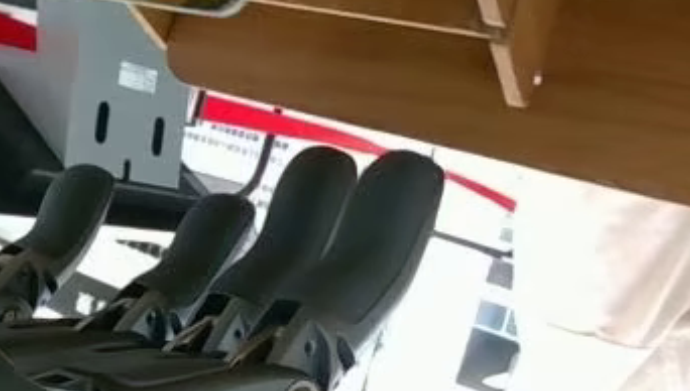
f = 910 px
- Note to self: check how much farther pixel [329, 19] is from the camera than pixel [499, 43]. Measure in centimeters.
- by 4.7 cm
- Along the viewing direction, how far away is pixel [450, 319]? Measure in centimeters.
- About 418.8 cm.
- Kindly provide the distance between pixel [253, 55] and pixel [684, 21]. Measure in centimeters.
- I get 10.3 cm.
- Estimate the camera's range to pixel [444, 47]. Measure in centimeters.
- Close to 21.4 cm.
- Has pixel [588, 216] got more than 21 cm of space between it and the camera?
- yes
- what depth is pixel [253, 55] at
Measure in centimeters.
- I'd say 23.6 cm.
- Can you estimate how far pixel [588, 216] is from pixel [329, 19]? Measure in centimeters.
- ~30.2 cm
